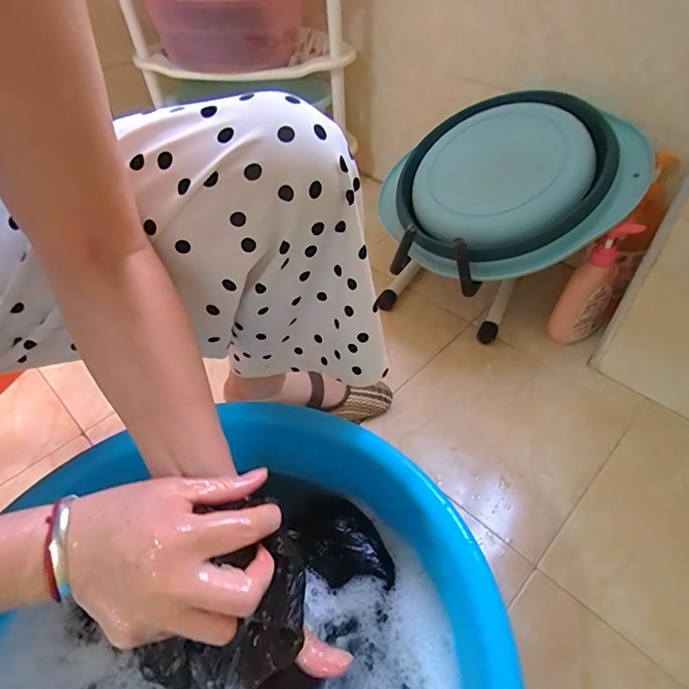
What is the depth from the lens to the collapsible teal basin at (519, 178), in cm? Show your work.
Opposite edges: (396, 240), (613, 113)
Actual size across the view ≈ 40.9 cm
Size in the image = √((613 − 396)² + (240 − 113)²) = 251 px
Focal length ≈ 460 px
Distance from the camera = focal length × actual size / size in the image = 460 × 40.9 / 251 = 75.0 cm
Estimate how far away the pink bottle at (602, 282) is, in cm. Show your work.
Opposite edges: (627, 221), (562, 344)
Actual size across the view ≈ 22.5 cm
Size in the image = √((627 − 562)² + (344 − 221)²) = 139 px
Distance from the camera = focal length × actual size / size in the image = 460 × 22.5 / 139 = 74.5 cm
